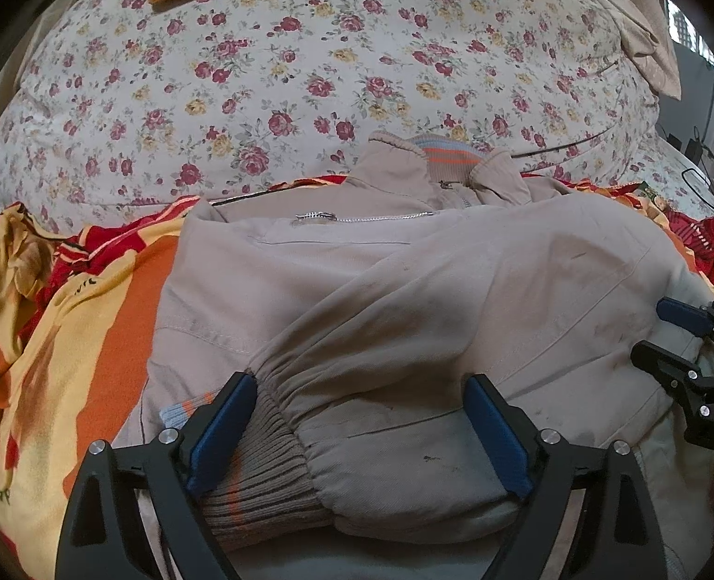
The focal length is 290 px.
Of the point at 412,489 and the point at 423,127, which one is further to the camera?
the point at 423,127

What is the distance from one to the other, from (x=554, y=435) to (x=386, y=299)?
0.08 meters

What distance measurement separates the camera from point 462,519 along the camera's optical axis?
65 millimetres

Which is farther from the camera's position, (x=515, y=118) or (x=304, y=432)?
(x=515, y=118)

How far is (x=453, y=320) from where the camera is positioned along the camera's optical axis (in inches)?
4.25

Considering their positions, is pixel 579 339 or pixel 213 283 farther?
pixel 213 283

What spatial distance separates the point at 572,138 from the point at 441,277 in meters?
0.40

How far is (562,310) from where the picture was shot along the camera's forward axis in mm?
117

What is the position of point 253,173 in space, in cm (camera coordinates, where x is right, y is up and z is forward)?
(-10.7, 12.1, 26.4)

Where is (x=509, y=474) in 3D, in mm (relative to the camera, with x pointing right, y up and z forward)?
(44, -53, 61)

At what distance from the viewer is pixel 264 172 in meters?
0.27

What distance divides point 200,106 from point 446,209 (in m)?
0.28

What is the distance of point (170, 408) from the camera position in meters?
0.09

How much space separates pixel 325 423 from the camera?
0.09m

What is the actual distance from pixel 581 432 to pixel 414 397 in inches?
2.93

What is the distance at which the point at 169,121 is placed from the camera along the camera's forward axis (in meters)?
0.23

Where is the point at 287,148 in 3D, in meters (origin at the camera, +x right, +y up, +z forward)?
(-0.071, 0.145, 0.259)

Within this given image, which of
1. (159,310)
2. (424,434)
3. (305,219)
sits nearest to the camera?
(424,434)

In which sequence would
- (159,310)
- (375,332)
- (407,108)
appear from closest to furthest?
(375,332) < (159,310) < (407,108)

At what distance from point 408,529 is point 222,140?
332 millimetres

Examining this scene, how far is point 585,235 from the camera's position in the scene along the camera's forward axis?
13.9 cm

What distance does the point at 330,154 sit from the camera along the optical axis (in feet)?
0.88

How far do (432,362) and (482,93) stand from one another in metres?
0.34
